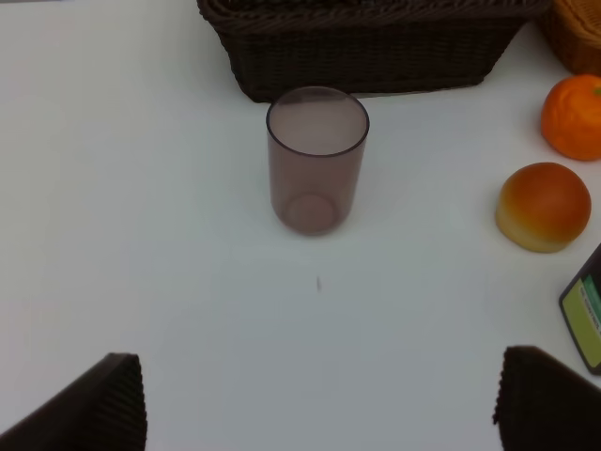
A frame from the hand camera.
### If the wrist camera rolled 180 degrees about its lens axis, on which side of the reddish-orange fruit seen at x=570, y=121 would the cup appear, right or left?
right

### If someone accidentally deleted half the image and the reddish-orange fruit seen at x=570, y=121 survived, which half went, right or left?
left

